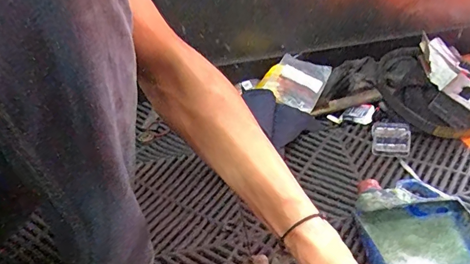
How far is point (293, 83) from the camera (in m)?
0.789
